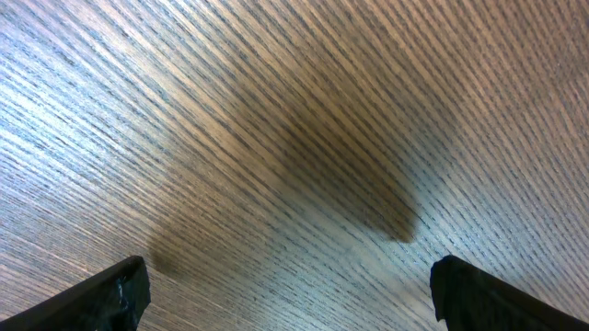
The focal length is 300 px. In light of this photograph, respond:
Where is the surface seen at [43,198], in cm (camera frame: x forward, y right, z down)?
(9.3, -8.0, 1.0)

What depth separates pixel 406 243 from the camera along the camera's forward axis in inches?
4.26

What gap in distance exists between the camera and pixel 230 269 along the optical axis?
0.355ft

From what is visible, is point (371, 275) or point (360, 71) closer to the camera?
point (360, 71)

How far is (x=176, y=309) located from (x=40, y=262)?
0.049 m

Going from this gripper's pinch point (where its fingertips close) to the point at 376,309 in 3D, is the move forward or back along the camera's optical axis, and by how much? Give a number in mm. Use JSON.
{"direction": "forward", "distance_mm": 25}

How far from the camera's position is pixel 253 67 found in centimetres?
8.2

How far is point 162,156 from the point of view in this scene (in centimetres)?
9.0

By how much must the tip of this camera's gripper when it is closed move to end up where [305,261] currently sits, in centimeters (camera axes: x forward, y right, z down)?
(1.3, 0.4, 0.1)

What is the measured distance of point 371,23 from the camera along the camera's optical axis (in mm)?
79

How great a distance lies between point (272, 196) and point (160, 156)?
36 mm

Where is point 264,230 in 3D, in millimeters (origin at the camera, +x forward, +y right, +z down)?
(102, -11, 22)

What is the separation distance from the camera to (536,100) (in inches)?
3.56

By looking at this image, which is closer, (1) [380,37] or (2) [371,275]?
(1) [380,37]

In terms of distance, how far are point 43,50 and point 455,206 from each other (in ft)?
0.431

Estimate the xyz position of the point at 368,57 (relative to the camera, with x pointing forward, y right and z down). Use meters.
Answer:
(0.083, 0.020, -0.030)

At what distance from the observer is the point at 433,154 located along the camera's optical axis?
0.095 meters

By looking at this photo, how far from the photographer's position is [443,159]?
96 millimetres

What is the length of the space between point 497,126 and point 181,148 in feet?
0.321

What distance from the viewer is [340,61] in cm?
8.2

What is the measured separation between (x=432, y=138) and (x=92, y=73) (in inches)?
3.93

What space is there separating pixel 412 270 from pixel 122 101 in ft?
0.373

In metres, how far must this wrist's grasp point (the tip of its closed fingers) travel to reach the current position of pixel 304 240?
0.013

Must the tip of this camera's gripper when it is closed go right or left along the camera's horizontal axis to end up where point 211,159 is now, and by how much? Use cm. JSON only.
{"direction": "left", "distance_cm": 2.5}

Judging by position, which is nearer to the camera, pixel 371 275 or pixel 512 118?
pixel 512 118
